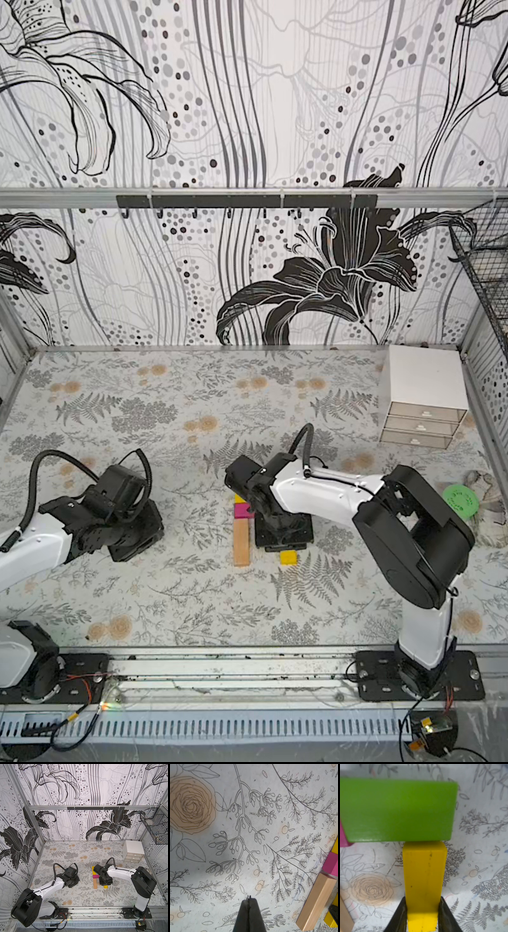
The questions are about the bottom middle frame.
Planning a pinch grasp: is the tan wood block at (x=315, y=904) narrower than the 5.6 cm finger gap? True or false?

True

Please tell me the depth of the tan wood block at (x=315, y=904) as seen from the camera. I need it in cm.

19.1 cm

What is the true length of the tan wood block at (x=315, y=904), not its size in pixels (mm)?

98 mm

